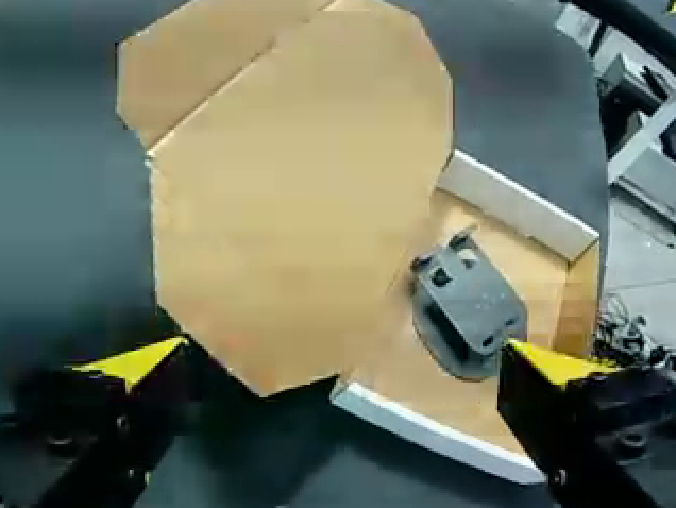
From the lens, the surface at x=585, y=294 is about thirty centimetres away.
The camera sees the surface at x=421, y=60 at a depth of twenty-nine centimetres.
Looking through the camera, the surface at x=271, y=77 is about nineteen centimetres away.
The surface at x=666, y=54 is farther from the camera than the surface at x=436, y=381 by seventy centimetres.
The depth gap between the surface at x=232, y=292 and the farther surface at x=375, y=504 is five centimetres.
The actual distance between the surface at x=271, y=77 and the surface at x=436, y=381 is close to twenty centimetres.
